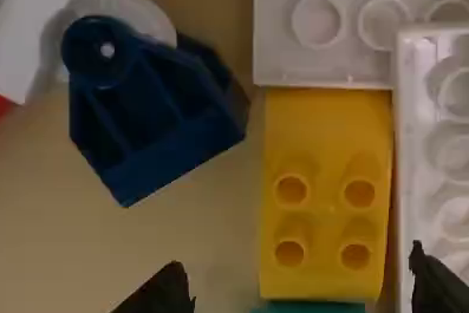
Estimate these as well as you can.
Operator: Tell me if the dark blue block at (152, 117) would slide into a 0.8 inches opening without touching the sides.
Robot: Nope
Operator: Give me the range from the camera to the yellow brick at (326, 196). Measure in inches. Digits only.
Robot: 4.5
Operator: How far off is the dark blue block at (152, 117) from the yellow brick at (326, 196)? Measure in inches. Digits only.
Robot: 1.8
